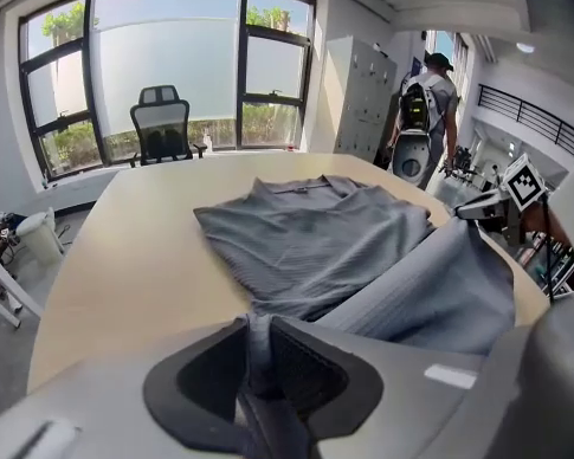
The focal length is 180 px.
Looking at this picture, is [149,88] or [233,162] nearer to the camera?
[233,162]

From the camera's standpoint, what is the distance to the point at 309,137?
2.305 meters

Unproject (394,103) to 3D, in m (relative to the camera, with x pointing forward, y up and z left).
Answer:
(2.359, 1.961, -1.766)

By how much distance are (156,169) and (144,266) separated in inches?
15.60

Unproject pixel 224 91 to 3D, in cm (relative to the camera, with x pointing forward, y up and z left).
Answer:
(170.7, 163.4, 66.8)

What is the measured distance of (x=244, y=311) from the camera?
0.158 metres

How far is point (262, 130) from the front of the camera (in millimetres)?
2239

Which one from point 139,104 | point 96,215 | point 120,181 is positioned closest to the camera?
point 96,215

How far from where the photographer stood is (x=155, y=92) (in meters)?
1.048

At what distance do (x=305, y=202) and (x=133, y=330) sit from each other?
1.077 feet

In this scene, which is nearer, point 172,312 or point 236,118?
point 172,312

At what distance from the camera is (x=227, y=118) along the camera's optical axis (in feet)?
6.314

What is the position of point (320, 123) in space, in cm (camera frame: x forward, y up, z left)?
(207.0, 131.2, -44.5)

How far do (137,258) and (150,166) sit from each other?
43.3 centimetres

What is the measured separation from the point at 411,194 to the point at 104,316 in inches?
30.16

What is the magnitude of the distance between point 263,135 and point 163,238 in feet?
8.066

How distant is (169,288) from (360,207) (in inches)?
13.38

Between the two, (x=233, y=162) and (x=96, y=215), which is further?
(x=233, y=162)

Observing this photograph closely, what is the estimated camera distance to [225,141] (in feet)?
6.862

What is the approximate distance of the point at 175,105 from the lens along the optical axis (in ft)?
3.879

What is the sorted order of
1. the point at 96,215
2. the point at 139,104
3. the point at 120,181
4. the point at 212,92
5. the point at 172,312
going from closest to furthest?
1. the point at 172,312
2. the point at 96,215
3. the point at 120,181
4. the point at 139,104
5. the point at 212,92

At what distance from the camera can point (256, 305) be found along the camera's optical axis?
16.0 centimetres

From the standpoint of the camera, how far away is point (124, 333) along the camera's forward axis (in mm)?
108
